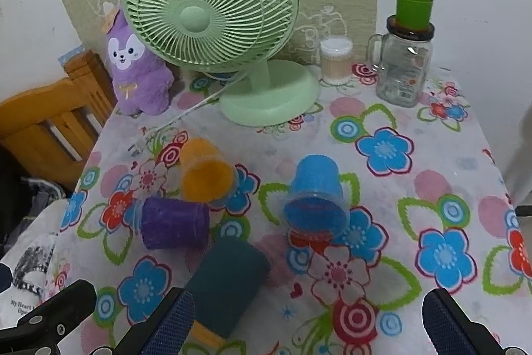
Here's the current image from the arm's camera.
<question>Edge to edge, how wide is the blue cup at (314, 210)?</question>
<answer>roughly 57 millimeters</answer>
<question>The blue cup at (314, 210) length?</question>
<answer>Looks like 101 millimeters.</answer>
<question>Next: the orange cup at (207, 177) or the purple plush toy, which is closer to the camera?</question>
<answer>That's the orange cup.</answer>
